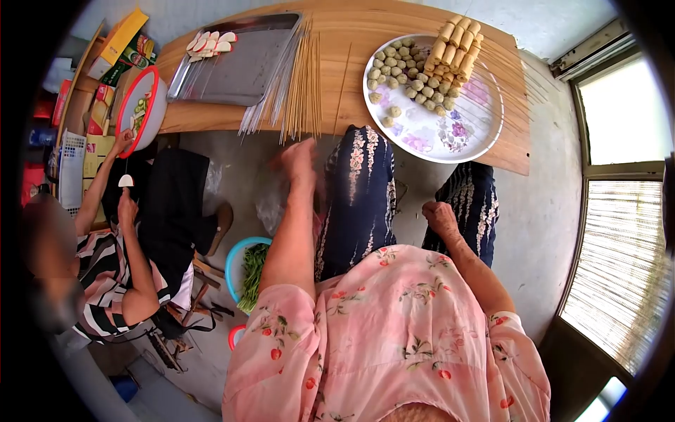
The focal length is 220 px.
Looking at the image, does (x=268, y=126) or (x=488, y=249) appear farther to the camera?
(x=268, y=126)

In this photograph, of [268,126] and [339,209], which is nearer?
[339,209]

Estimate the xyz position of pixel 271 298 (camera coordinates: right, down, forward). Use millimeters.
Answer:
(-105, 120, 255)

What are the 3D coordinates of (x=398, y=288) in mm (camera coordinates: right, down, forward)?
(67, 115, 285)

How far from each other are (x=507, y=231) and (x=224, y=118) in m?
1.131

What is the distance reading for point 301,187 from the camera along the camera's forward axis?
0.376 meters

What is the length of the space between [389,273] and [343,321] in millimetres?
118

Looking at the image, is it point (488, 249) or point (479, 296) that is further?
point (488, 249)

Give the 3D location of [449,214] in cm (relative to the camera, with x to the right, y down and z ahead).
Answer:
(22.1, 1.8, 45.1)

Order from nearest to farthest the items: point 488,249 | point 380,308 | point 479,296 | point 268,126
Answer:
1. point 380,308
2. point 479,296
3. point 488,249
4. point 268,126

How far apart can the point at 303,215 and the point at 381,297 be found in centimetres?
18.7

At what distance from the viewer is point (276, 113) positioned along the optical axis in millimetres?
486

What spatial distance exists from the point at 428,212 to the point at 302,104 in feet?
1.323

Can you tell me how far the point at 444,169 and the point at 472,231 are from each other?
0.395 m

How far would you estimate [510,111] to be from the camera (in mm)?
404

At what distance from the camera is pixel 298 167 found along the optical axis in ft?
1.271

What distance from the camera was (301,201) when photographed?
1.217 ft

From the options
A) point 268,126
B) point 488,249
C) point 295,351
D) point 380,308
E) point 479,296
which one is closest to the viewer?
point 295,351

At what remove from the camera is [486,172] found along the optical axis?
1.620 ft

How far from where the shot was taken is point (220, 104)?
50.3 cm

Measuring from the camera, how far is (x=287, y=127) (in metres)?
0.483

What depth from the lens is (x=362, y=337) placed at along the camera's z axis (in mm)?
212

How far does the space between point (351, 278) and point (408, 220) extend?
0.499m
